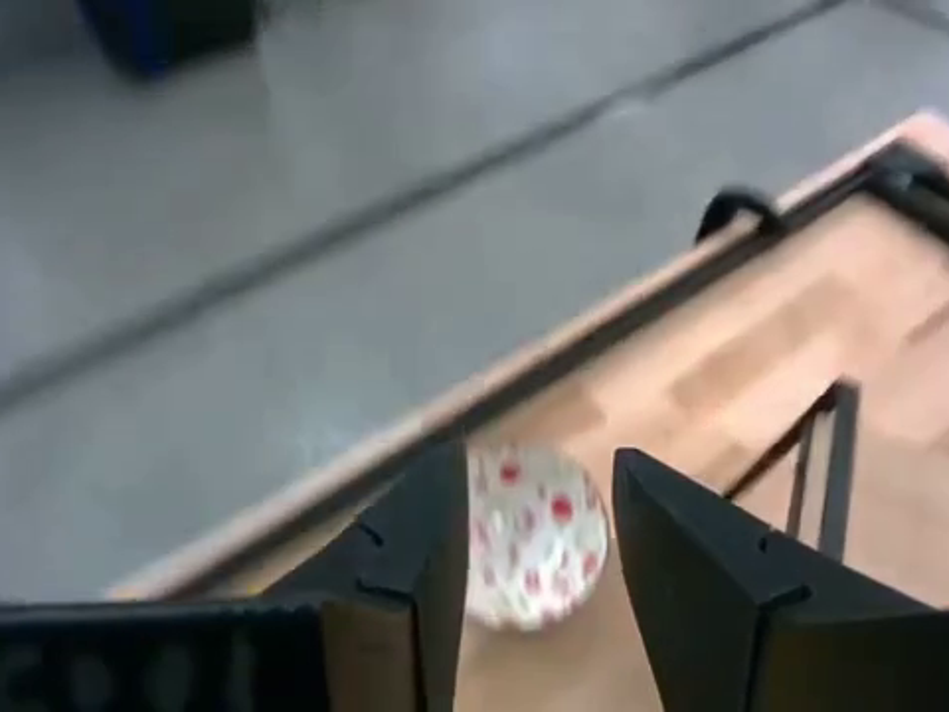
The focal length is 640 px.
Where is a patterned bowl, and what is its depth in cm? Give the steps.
Location: (538, 515)
Endpoints: (535, 630), (540, 450)
Span in pixels = √((540 - 535)² + (630 - 450)²) = 180 px
Actual span ≈ 13.3 cm
Distance = focal length · actual span / span in pixels = 640 · 13.3 / 180 = 47.3 cm
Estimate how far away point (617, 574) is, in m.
0.45
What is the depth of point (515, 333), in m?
1.63
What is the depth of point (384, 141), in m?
2.06
